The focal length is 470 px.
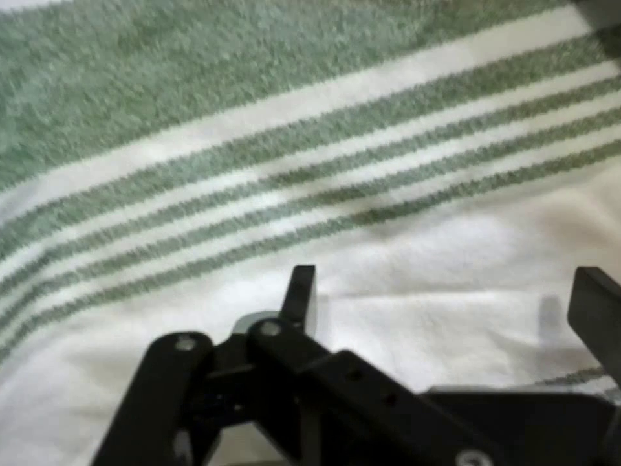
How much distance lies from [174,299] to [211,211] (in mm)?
42

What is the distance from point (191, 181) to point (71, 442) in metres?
0.13

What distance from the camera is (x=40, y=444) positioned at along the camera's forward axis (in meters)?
0.23

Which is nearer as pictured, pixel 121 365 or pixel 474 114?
pixel 474 114

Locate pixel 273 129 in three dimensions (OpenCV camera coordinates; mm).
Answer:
(-14, -41, 191)

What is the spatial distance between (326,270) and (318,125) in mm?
59

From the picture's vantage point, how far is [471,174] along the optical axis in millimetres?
182

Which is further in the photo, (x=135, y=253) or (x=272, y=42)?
(x=135, y=253)

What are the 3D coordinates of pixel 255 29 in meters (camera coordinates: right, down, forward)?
(-0.021, -0.078, 0.184)

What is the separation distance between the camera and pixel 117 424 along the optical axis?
88 mm

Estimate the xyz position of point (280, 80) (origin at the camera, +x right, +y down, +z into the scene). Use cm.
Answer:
(-1.1, -5.9, 18.7)

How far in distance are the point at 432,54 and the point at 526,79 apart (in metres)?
0.04

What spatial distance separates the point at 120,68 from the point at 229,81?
44mm

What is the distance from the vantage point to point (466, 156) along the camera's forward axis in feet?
0.59

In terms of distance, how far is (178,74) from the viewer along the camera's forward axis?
191 millimetres

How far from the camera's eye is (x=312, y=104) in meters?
0.19

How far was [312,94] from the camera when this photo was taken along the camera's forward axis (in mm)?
186

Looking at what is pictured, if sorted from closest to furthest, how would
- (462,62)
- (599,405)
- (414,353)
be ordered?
1. (599,405)
2. (462,62)
3. (414,353)

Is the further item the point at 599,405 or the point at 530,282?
the point at 530,282

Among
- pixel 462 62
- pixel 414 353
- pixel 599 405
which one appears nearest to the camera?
pixel 599 405

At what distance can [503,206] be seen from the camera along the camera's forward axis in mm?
183

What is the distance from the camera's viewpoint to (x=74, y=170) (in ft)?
0.67

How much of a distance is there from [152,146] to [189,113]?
2.0 cm
